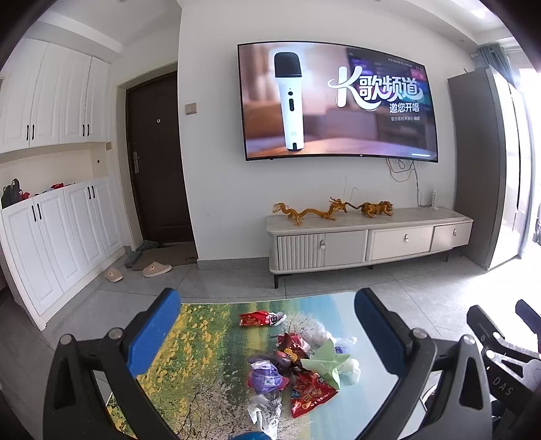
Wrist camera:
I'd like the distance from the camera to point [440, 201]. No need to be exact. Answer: 56 in
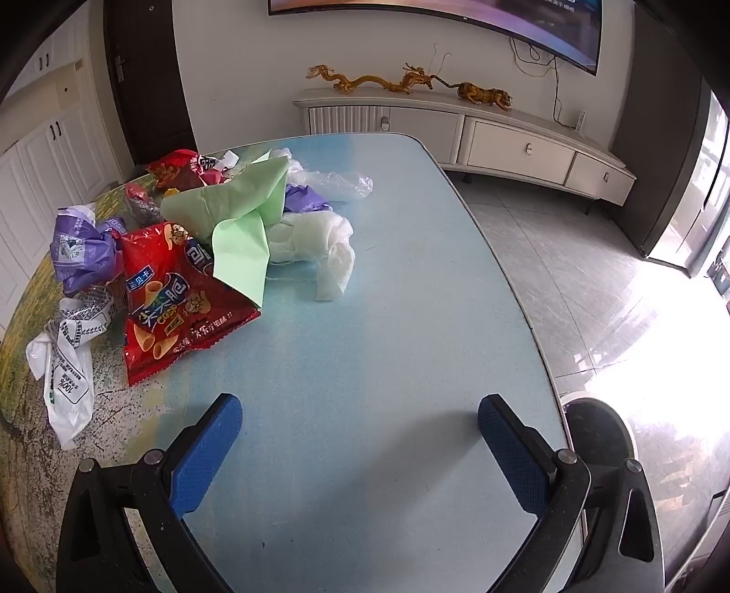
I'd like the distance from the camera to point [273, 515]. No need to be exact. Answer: 3 in
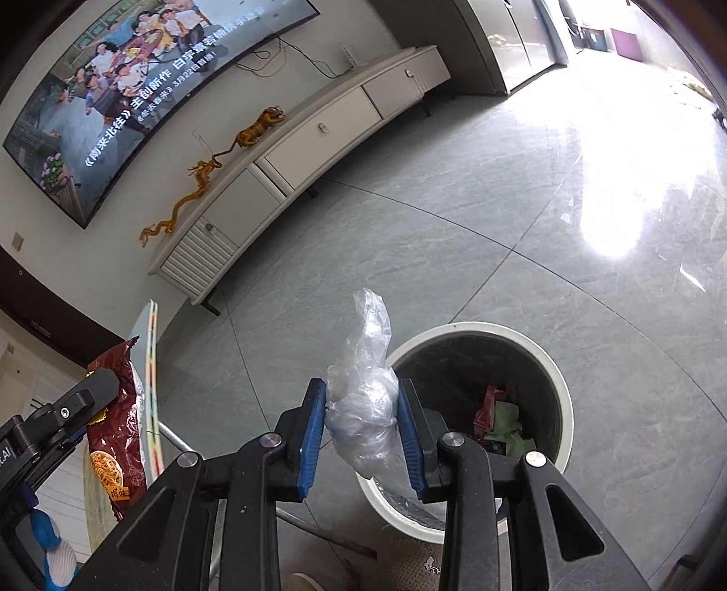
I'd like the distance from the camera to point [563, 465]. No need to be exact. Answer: 7 in
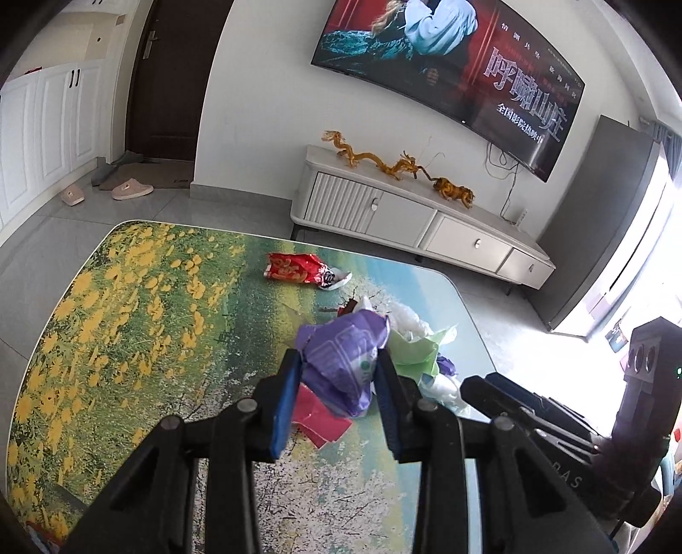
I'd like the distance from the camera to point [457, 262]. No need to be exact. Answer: 54 in
